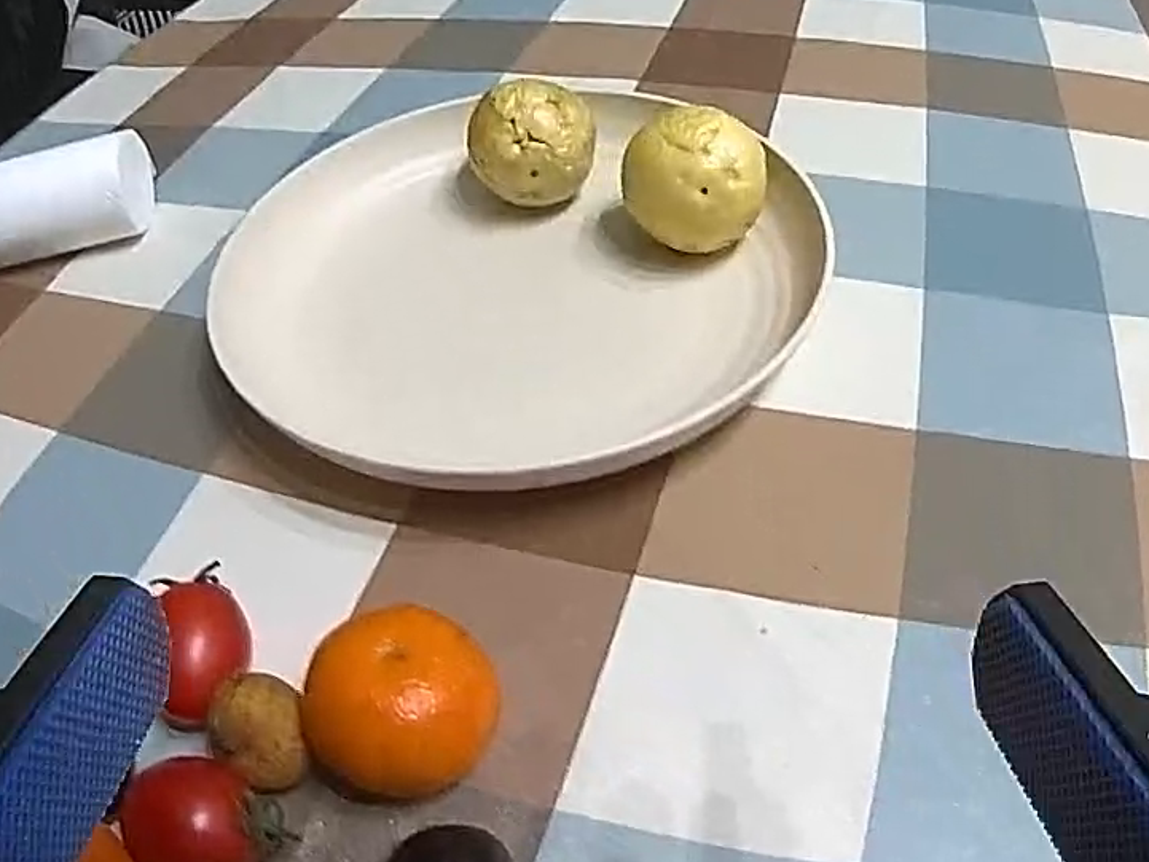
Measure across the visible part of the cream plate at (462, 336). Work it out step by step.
Real size: about 20.1 cm
Edges: (209, 344), (830, 239)
Size in pixels = sqrt((830 - 209)^2 + (344 - 239)^2) = 630 px
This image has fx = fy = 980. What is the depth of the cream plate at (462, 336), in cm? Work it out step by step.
Distance = focal length * real size / size in pixels = 980 * 20.1 / 630 = 31.3 cm
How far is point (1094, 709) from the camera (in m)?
0.079
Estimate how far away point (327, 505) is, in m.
0.273
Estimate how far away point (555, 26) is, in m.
0.516
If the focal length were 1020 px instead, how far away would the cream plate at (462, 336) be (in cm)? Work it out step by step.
Distance = focal length * real size / size in pixels = 1020 * 20.1 / 630 = 32.5 cm
